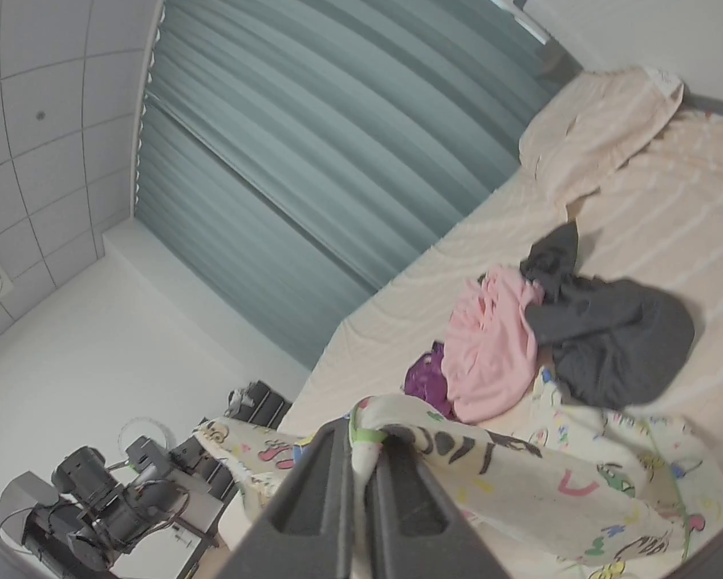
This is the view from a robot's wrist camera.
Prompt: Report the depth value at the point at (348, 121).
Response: 1.48m

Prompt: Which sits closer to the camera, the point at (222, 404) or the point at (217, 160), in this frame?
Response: the point at (217, 160)

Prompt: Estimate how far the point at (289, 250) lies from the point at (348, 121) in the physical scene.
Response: 1.08m

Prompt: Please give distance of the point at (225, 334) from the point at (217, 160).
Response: 1.78m

